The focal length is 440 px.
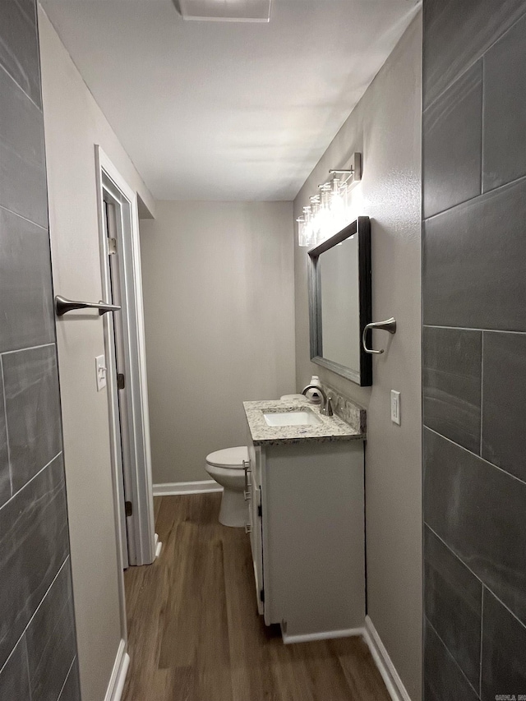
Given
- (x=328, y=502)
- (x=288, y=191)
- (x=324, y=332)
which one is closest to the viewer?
(x=328, y=502)

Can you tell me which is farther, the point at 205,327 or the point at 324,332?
the point at 205,327

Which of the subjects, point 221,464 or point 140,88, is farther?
point 221,464

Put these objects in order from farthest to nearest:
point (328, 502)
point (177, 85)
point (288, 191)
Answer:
1. point (288, 191)
2. point (328, 502)
3. point (177, 85)

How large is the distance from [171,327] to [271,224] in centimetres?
111

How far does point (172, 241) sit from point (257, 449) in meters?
2.00

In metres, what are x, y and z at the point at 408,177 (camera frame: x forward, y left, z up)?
(1.39, -0.46, 0.54)

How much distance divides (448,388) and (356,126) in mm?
1255

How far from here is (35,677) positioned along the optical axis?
40.0 inches

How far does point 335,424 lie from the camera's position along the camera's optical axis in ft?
6.82

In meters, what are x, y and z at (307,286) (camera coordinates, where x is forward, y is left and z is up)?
(2.85, -0.29, 0.41)

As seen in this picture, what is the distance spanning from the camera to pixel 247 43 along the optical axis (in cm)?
138

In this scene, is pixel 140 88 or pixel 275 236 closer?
pixel 140 88

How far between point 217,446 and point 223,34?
2795 millimetres

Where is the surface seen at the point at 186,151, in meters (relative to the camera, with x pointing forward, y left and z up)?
(2.31, 0.40, 1.04)

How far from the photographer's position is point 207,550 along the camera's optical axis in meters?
2.69

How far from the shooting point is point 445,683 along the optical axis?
1.22 metres

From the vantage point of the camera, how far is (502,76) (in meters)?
0.89

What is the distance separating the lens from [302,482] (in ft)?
6.23

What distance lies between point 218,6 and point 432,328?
3.50ft

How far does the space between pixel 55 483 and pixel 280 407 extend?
1.52 metres

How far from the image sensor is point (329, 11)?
125 cm

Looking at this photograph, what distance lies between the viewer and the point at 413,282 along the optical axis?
1.39 meters
